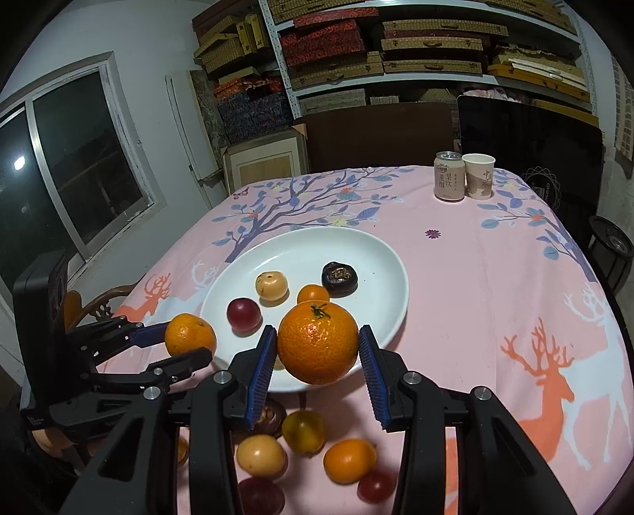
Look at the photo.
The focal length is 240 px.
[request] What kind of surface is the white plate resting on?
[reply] The plate is on a table covered with a pink cloth patterned with deer and trees.
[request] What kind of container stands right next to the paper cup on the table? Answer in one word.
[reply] Can
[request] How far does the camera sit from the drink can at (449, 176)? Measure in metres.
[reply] around 0.390m
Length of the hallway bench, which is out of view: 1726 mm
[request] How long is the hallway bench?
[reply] 1726 mm
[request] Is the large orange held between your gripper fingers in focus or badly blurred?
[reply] In focus
